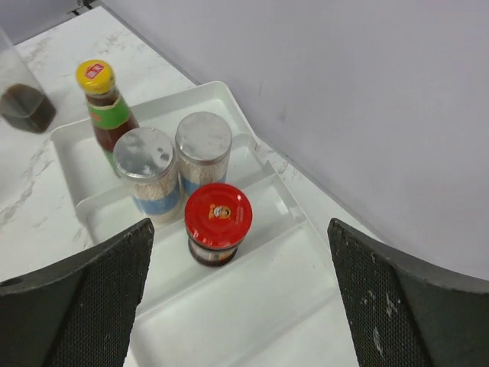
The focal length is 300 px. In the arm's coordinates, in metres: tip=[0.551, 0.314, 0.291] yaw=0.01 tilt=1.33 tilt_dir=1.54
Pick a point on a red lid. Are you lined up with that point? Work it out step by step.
Red lid: at (218, 209)
Where the gripper would land if lowered straight down: (208, 291)
Offset right in the picture ~ 0.000 m
Offset up in the picture ~ 0.059 m
Picture right, in the arm's axes = (cos(yaw), sin(yaw)) = (cos(0.01), sin(0.01)) = (1.000, 0.010)
Picture up, in the arm's axes = (-sin(yaw), cos(yaw)) = (-0.010, 1.000)
Move = offset right * picture right + offset up * picture up = 0.000 * (1.000, 0.010) + 0.059 * (-0.010, 1.000) = (-0.001, 0.059) m
New position = tip + move = (0.551, 0.314) + (-0.001, 0.059) = (0.550, 0.373) m
Distance to move = sqrt((-0.001)**2 + 0.059**2) = 0.059 m
Lined up (within 0.02 m)? 0.059 >= 0.02, so no
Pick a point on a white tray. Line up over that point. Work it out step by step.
White tray: at (202, 316)
Where the gripper would land if lowered straight down: (208, 291)
Offset right in the picture ~ -0.005 m
Offset up in the picture ~ -0.030 m
Picture right, in the arm's axes = (cos(yaw), sin(yaw)) = (cos(0.01), sin(0.01)) = (1.000, 0.010)
Picture up, in the arm's axes = (-sin(yaw), cos(yaw)) = (-0.010, 1.000)
Move = offset right * picture right + offset up * picture up = -0.005 * (1.000, 0.010) + (-0.030) * (-0.010, 1.000) = (-0.005, -0.030) m
New position = tip + move = (0.551, 0.314) + (-0.005, -0.030) = (0.546, 0.284) m
Distance to move = sqrt((-0.005)**2 + (-0.030)**2) = 0.030 m
Lined up already (within 0.02 m)? 0.030 >= 0.02, so no
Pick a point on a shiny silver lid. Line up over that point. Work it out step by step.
Shiny silver lid: at (143, 151)
Where the gripper would land if lowered straight down: (208, 291)
Offset right in the picture ~ -0.076 m
Offset up in the picture ~ 0.111 m
Picture right, in the arm's axes = (cos(yaw), sin(yaw)) = (cos(0.01), sin(0.01)) = (1.000, 0.010)
Picture up, in the arm's axes = (-sin(yaw), cos(yaw)) = (-0.010, 1.000)
Move = offset right * picture right + offset up * picture up = -0.076 * (1.000, 0.010) + 0.111 * (-0.010, 1.000) = (-0.077, 0.110) m
New position = tip + move = (0.551, 0.314) + (-0.077, 0.110) = (0.474, 0.424) m
Distance to move = sqrt((-0.077)**2 + 0.110**2) = 0.134 m
Lined up already (within 0.02 m)? 0.134 >= 0.02, so no
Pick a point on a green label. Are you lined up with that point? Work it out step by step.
Green label: at (108, 118)
Where the gripper would land if lowered straight down: (208, 291)
Offset right in the picture ~ -0.118 m
Offset up in the picture ~ 0.153 m
Picture right, in the arm's axes = (cos(yaw), sin(yaw)) = (cos(0.01), sin(0.01)) = (1.000, 0.010)
Picture up, in the arm's axes = (-sin(yaw), cos(yaw)) = (-0.010, 1.000)
Move = offset right * picture right + offset up * picture up = -0.118 * (1.000, 0.010) + 0.153 * (-0.010, 1.000) = (-0.120, 0.152) m
New position = tip + move = (0.551, 0.314) + (-0.120, 0.152) = (0.431, 0.466) m
Distance to move = sqrt((-0.120)**2 + 0.152**2) = 0.194 m
Lined up (within 0.02 m)? 0.194 >= 0.02, so no
